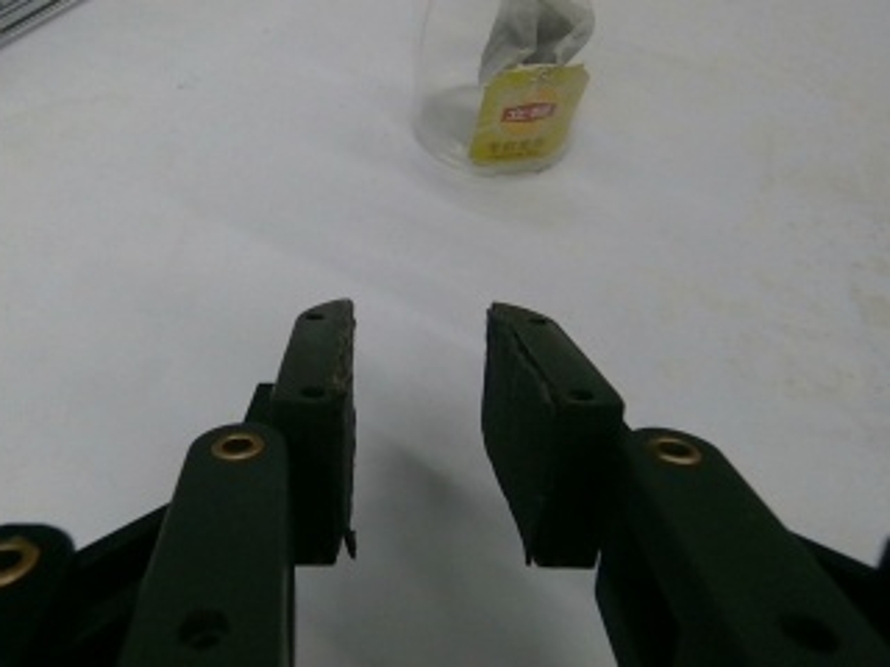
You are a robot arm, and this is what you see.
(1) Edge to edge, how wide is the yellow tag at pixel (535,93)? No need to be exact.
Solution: 1 in
